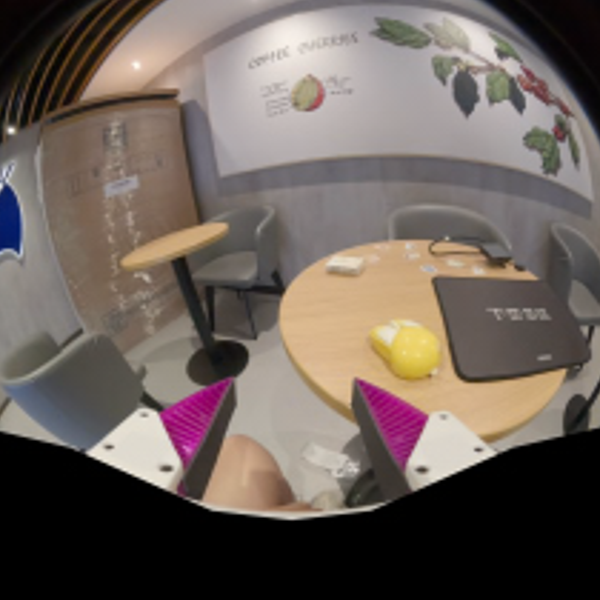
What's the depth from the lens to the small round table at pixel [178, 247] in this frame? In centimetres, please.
Roughly 92.0 centimetres.

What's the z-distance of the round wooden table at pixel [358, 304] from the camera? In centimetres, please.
Roughly 38.3 centimetres.

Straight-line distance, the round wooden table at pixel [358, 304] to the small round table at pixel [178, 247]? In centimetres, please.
Roughly 82.4 centimetres.

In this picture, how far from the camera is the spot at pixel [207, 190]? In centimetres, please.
Roughly 184.9 centimetres.

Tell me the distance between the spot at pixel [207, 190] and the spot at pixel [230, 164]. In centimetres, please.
Roughly 35.6 centimetres.

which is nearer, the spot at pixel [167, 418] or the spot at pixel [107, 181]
The spot at pixel [167, 418].

